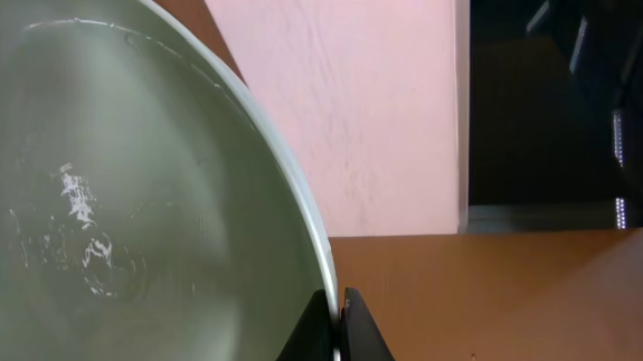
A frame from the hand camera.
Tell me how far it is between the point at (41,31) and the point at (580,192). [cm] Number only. 103.4
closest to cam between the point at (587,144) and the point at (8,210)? point at (8,210)
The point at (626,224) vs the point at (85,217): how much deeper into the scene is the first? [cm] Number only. 68.2
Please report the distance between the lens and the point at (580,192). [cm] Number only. 85.7
